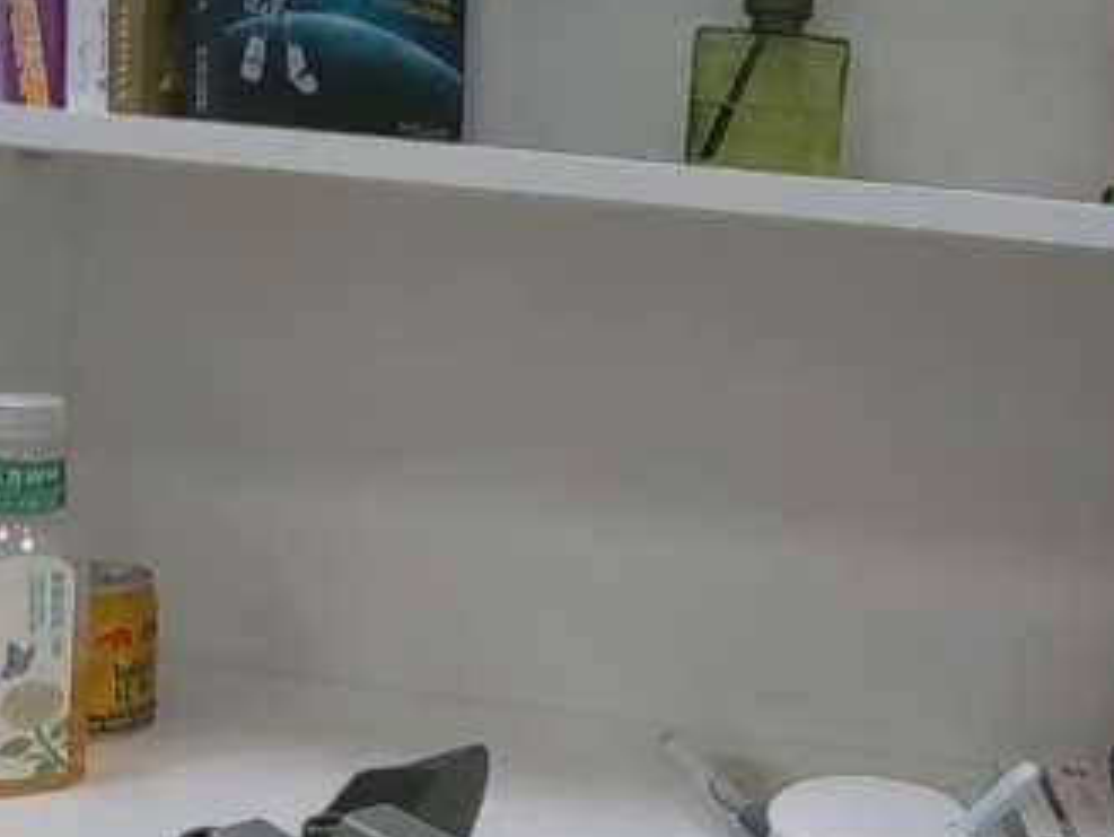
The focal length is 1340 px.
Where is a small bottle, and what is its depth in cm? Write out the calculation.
Position in the image: (777, 123)
Edges: (690, 70), (846, 81)
Size in the image = sqrt((846 - 690)^2 + (81 - 70)^2) = 156 px
Physical size: about 8.6 cm
Depth = focal length * physical size / size in the image = 1340 * 8.6 / 156 = 73.9 cm
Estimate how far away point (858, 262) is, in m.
0.785
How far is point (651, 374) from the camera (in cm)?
80.8
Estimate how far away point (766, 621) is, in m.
0.824
